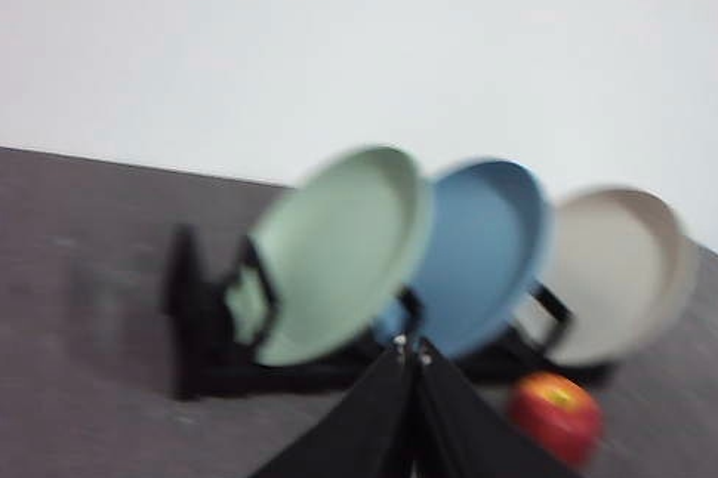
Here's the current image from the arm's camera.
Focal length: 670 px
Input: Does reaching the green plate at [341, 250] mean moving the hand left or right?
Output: left
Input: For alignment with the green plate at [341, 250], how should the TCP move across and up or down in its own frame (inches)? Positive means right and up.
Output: (-2.3, -5.5)
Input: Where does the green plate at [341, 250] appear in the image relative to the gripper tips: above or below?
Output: above
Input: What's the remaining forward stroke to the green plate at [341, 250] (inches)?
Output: 15.3
